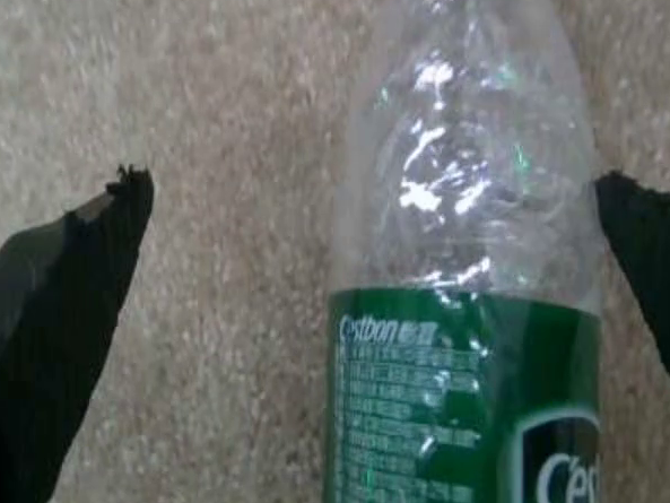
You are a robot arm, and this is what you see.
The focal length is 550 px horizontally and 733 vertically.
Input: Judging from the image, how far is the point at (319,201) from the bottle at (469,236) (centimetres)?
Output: 6.8
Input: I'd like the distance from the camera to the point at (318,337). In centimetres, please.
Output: 17.0
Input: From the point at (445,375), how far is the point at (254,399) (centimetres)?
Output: 8.4
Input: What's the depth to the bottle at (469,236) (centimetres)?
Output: 11.2
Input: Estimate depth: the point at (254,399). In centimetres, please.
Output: 17.4
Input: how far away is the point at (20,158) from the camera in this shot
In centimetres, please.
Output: 19.8
